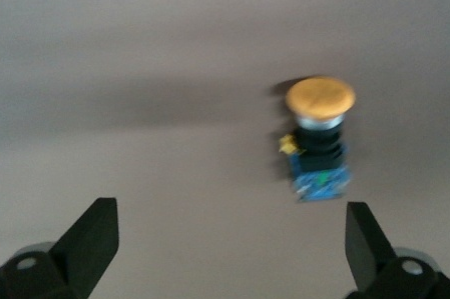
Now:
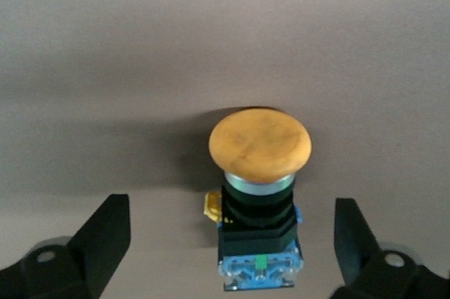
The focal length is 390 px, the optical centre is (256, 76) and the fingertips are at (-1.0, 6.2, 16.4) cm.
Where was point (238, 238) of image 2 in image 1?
[306, 162]
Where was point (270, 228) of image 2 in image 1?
[328, 153]
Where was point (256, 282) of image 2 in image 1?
[318, 194]
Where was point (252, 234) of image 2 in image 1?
[315, 159]
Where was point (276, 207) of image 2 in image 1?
[331, 138]
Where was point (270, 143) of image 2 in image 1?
[326, 96]
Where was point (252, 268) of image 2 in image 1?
[315, 184]
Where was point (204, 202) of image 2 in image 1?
[277, 145]
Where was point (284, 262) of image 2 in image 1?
[337, 177]
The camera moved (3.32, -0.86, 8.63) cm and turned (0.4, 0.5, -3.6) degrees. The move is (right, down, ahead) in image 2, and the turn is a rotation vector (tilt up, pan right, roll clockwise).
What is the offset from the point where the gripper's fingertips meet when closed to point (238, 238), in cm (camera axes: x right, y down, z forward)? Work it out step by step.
Same point in image 1: (306, 162)
Lens distortion: small
Without the rotation = (306, 162) rotated by (-0.4, -0.5, 3.6) degrees = (297, 168)
Shift in y = 168 - 238 = -70 px
Pixels from centre = 168 - 76 = 92 px
Depth = (focal length * move down - pixels from centre * move ahead) / shift = (390 * (-0.86) - 92 * 8.63) / (-70) = (-335.4 - 793.96) / (-70) = -1129.36 / (-70) = 16.1 cm
Right of the camera = (x - centre x) * depth / focal length = (238 - 256) * 16.1 / 390 = -0.7 cm
Down from the camera = (y - centre y) * depth / focal length = (238 - 76) * 16.1 / 390 = 6.7 cm
From the fingertips = (right, down, depth) - fingertips = (-0.7, 6.7, 16.1) - (-1.0, 6.2, 16.4) = (0.3, 0.5, -0.3) cm
Is that point where the fingertips would close? yes
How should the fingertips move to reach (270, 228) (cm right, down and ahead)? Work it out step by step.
Same point in image 1: (328, 153)
Lens distortion: small
Without the rotation = (328, 153) rotated by (-0.4, -0.5, 3.6) degrees = (320, 160)
Shift in y = 160 - 228 = -68 px
Pixels from centre = 160 - 76 = 84 px
Depth = (focal length * move down - pixels from centre * move ahead) / shift = (390 * (-0.86) - 84 * 8.63) / (-68) = (-335.4 - 724.92) / (-68) = -1060.32 / (-68) = 15.6 cm
Right of the camera = (x - centre x) * depth / focal length = (270 - 256) * 15.6 / 390 = 0.6 cm
Down from the camera = (y - centre y) * depth / focal length = (228 - 76) * 15.6 / 390 = 6.1 cm
From the fingertips = (right, down, depth) - fingertips = (0.6, 6.1, 15.6) - (-1.0, 6.2, 16.4) = (1.6, -0.1, -0.8) cm
Is that point where the fingertips would close? yes
